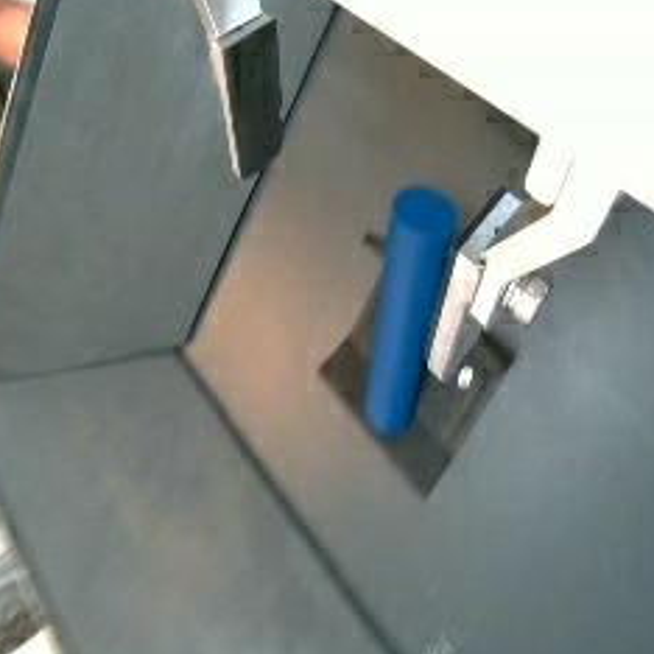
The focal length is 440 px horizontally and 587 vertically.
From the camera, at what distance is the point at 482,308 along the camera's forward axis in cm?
10.9

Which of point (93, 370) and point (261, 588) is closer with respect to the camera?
point (261, 588)

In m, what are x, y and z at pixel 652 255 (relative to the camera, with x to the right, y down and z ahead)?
(0.225, -0.037, 0.301)

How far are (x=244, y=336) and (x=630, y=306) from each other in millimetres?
340

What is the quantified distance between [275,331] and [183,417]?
128 mm

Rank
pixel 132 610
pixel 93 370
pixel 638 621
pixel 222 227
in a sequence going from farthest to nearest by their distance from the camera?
pixel 93 370
pixel 222 227
pixel 132 610
pixel 638 621

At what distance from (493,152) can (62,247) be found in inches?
16.24

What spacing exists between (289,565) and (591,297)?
31.1cm

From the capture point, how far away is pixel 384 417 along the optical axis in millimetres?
342

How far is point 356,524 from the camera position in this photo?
41.0 cm

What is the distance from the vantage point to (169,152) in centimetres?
42.0

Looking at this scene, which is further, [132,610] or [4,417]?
[4,417]

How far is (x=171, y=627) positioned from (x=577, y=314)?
0.39 m

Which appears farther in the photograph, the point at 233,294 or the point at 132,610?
the point at 233,294

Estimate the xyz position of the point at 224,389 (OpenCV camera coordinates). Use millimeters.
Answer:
(-112, 52, 477)

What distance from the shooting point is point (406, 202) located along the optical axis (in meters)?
0.26

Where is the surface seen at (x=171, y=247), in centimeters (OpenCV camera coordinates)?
(-16.3, -6.3, 45.4)

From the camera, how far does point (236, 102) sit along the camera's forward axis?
0.483 feet

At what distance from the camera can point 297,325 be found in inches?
17.04

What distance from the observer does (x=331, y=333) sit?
41.6 cm

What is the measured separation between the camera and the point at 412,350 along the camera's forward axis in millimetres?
301

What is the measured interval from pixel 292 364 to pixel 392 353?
0.509 feet

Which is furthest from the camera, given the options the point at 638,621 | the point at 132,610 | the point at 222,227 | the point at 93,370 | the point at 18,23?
the point at 18,23
